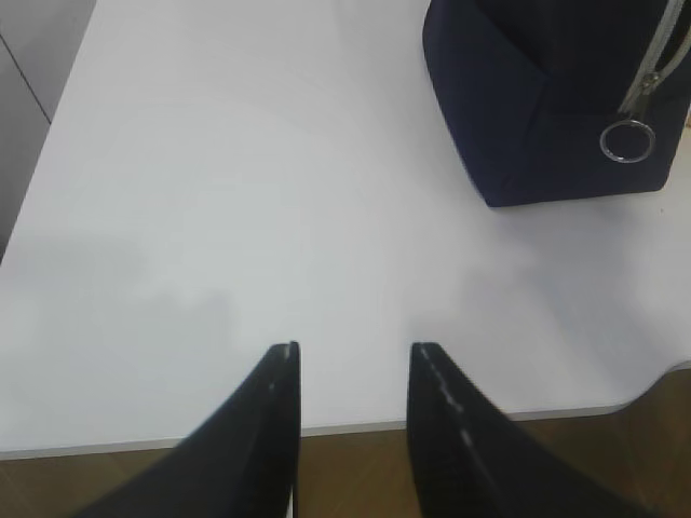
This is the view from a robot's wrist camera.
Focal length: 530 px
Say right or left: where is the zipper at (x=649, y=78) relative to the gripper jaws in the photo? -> right
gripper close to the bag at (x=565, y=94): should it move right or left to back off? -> left
